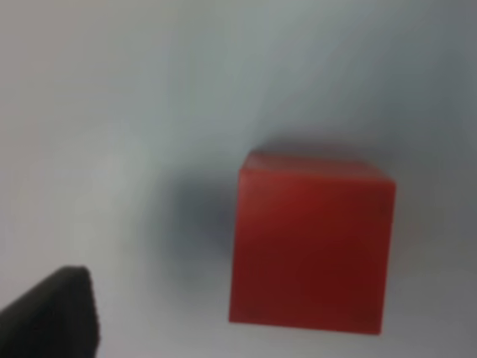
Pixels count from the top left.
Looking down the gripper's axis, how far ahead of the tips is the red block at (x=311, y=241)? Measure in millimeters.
approximately 15 mm
